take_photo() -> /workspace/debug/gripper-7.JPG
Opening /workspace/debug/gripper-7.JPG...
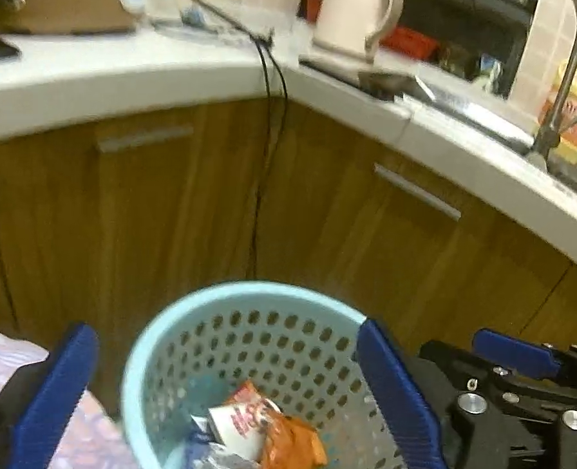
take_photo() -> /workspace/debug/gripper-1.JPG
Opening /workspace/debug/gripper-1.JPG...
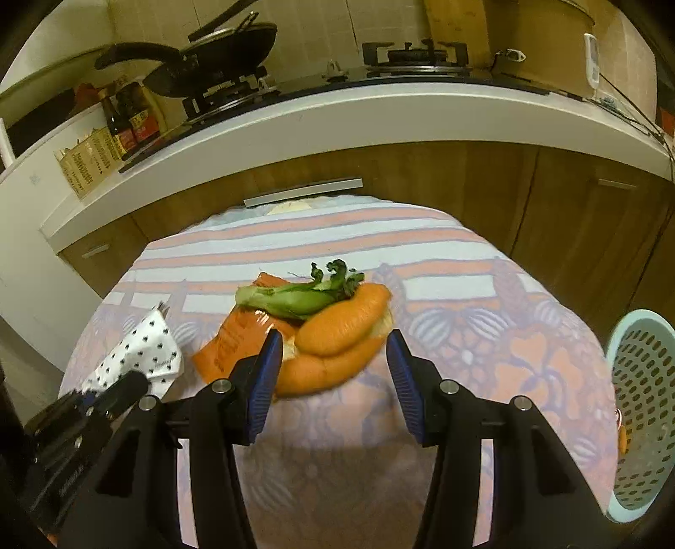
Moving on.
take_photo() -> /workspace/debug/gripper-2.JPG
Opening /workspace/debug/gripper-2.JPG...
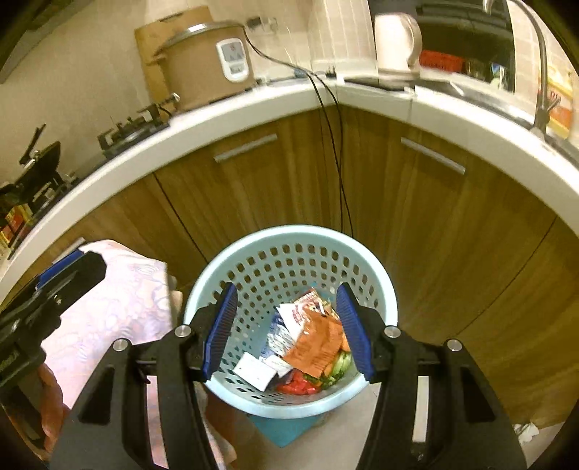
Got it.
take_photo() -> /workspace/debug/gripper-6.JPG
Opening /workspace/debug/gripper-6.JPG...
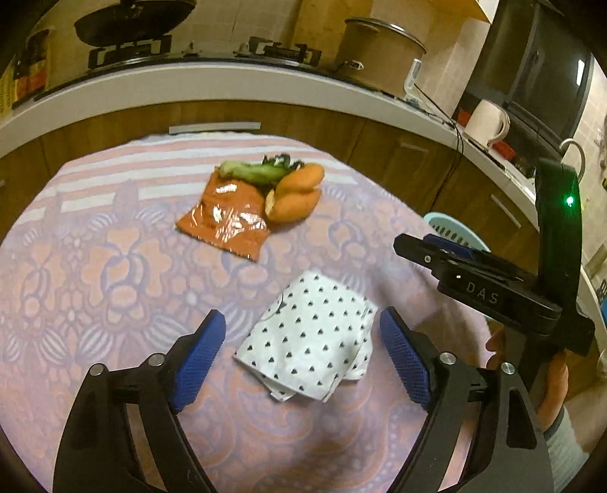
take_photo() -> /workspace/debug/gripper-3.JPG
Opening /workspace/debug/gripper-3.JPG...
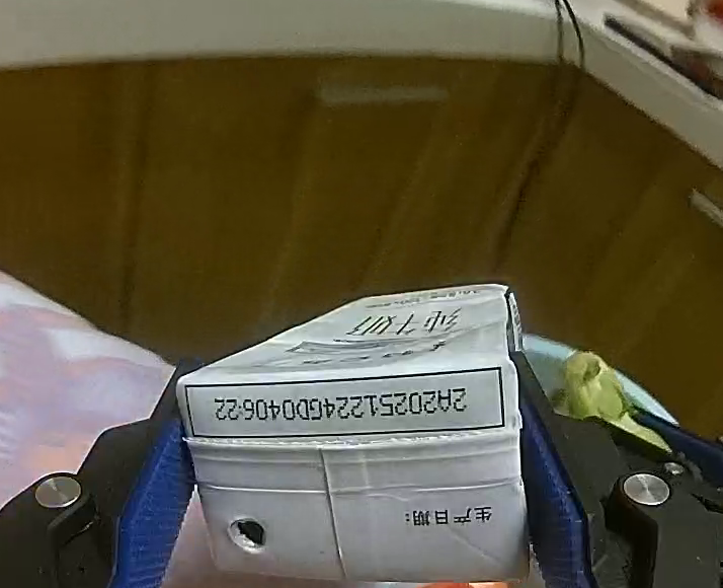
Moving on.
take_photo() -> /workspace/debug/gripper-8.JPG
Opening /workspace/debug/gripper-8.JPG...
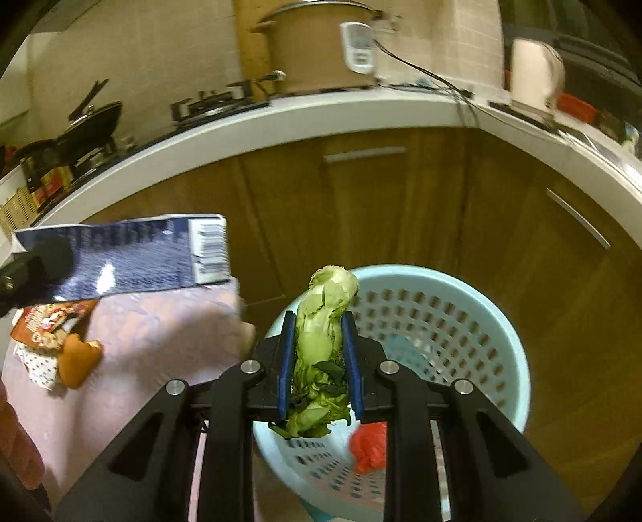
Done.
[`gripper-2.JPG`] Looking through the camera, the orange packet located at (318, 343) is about 13 in away.
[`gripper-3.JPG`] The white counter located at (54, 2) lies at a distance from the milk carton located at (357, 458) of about 11 in.
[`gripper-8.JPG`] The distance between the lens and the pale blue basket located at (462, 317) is 10 in.
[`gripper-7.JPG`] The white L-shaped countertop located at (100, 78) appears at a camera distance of 13 in.
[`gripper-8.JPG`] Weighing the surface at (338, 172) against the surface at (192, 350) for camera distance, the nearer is the surface at (192, 350).
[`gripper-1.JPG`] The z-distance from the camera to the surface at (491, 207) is 12 in.
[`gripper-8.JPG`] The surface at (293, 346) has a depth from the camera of 4 in.
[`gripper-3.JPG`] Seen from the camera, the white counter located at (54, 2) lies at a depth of 10 in.
